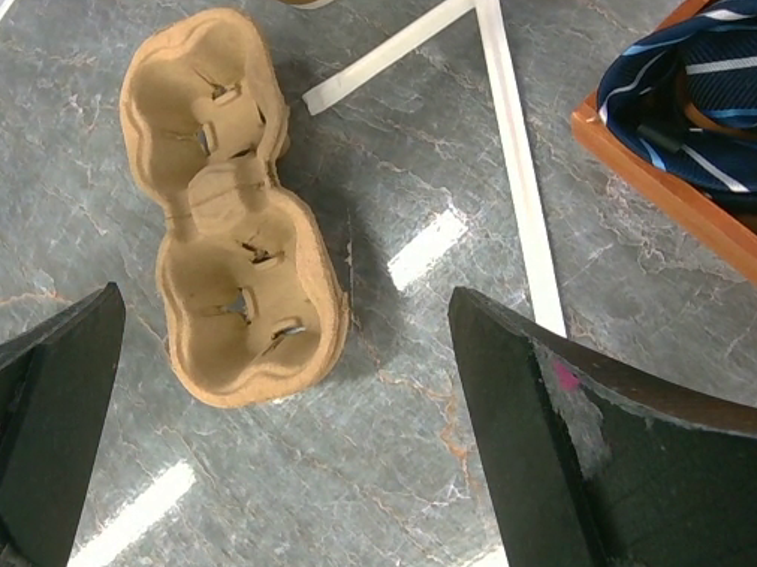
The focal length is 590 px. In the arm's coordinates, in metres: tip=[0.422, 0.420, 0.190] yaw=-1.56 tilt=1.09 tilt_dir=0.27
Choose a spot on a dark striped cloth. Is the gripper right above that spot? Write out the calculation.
Dark striped cloth: at (709, 63)
Spot straight below the gripper: (437, 309)
Error right in the image ≈ 0.115 m
Error up in the image ≈ 0.085 m
Image right, in the arm's axes = (cos(yaw), sin(yaw)) = (cos(-1.56), sin(-1.56)) = (0.011, -1.000)
Image up, in the arm's axes = (-sin(yaw), cos(yaw)) = (1.000, 0.011)
Move = error right * image right + error up * image up = 0.115 * (0.011, -1.000) + 0.085 * (1.000, 0.011) = (0.086, -0.114) m
New position = tip + move = (0.422, 0.420) + (0.086, -0.114) = (0.508, 0.306) m
Length of the move = sqrt(0.086^2 + (-0.114)^2) = 0.143 m
Lined up (within 0.02 m)? 0.143 >= 0.02, so no
